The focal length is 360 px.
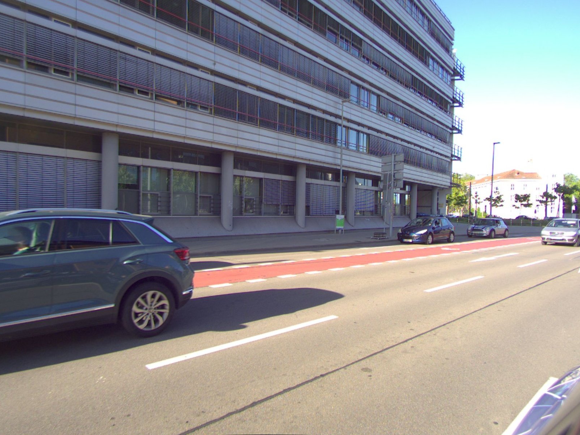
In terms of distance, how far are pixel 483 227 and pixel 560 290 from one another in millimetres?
20618

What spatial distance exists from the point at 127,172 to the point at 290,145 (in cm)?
925

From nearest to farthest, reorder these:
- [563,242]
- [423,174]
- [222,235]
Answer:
[222,235] < [563,242] < [423,174]

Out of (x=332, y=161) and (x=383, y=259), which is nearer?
(x=383, y=259)

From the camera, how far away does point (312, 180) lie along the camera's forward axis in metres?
24.3

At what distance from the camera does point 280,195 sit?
22.1 m

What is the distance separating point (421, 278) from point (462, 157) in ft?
139

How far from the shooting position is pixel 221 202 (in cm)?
1858

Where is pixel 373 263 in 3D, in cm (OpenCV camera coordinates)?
(264, 140, 1159)

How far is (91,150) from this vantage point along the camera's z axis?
45.7 feet

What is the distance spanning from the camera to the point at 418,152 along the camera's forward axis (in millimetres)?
35151

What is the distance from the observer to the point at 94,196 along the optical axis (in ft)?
45.7

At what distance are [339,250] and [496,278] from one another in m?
7.27

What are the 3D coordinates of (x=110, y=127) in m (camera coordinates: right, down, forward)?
(-6.85, -3.32, 13.27)

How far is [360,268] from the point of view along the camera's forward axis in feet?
34.4

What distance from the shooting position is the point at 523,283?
830 cm

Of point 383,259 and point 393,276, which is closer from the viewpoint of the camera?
point 393,276

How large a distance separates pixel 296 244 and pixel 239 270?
7419 millimetres

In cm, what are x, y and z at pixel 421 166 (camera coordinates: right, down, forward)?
(1258, -478, 3554)

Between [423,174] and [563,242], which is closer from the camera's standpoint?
[563,242]

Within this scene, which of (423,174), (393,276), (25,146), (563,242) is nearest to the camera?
(393,276)

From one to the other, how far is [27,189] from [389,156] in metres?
20.6

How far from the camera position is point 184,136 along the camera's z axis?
51.4ft
